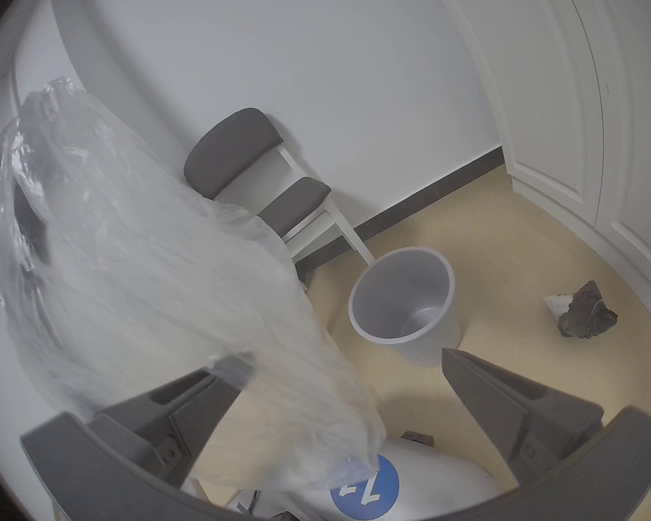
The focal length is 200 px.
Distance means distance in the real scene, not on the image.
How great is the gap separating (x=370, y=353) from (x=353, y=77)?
3.094 ft

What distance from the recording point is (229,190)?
0.848 m

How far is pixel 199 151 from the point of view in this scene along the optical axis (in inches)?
25.25

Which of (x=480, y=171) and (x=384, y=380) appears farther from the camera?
(x=480, y=171)

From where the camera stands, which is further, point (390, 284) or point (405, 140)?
point (405, 140)

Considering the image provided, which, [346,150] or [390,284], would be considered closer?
[390,284]

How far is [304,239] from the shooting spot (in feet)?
1.689

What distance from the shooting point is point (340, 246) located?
103.0cm

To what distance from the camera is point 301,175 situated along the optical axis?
0.766 meters

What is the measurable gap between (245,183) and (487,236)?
0.972m

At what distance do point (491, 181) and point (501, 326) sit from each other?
2.194 feet

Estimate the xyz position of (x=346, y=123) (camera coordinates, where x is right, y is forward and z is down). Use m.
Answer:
(0.072, 0.681, -0.517)

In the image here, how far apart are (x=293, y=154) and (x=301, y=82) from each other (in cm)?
28.2

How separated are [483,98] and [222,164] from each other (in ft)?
3.547

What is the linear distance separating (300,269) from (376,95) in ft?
2.939

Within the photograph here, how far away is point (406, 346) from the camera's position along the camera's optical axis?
339 mm

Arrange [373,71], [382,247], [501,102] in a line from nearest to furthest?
1. [501,102]
2. [373,71]
3. [382,247]

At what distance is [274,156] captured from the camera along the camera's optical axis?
76.0 cm

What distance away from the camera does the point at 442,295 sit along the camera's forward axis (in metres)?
0.468

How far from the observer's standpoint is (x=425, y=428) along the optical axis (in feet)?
1.163

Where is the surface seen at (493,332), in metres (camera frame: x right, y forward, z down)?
(0.412, 0.394, 0.184)

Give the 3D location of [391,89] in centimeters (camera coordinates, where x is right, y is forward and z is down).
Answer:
(23.2, 58.6, -63.2)

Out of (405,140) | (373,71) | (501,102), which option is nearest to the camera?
(501,102)
